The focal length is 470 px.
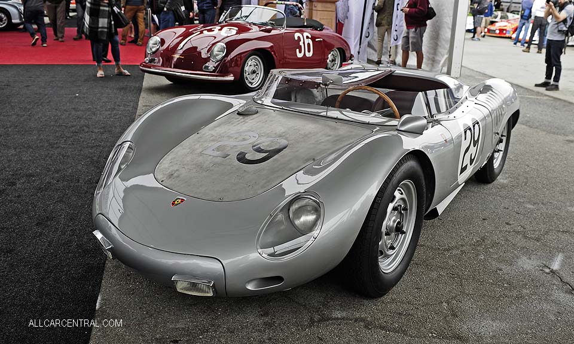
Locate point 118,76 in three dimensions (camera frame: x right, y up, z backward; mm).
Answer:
(-2659, 1497, -7465)

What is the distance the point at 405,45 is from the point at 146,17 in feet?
28.2

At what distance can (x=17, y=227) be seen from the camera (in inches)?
107

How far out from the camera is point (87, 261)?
2406mm

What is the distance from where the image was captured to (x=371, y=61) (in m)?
10.5

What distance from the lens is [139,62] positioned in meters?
9.19

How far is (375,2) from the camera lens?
9.16m

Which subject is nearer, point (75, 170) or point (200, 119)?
point (200, 119)

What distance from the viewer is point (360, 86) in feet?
9.50

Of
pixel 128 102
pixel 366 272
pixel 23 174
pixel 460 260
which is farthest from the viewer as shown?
pixel 128 102

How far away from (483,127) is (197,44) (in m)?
4.13

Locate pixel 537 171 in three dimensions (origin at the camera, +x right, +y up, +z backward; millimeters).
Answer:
(2140, 5, -4055)

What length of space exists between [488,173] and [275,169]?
213 cm

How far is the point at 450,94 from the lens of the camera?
2949 mm

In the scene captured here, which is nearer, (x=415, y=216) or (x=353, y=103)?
(x=415, y=216)

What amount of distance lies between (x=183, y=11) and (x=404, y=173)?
8.80 m

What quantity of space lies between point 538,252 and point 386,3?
7190 millimetres

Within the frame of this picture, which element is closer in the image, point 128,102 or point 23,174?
point 23,174

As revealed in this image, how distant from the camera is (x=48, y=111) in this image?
5.30m

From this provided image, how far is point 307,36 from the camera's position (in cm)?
703

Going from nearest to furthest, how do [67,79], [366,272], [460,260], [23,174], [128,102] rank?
[366,272] < [460,260] < [23,174] < [128,102] < [67,79]

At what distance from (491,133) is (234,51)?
3.76m

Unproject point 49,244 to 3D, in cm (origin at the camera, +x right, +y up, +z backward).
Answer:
(-127, -39, -254)
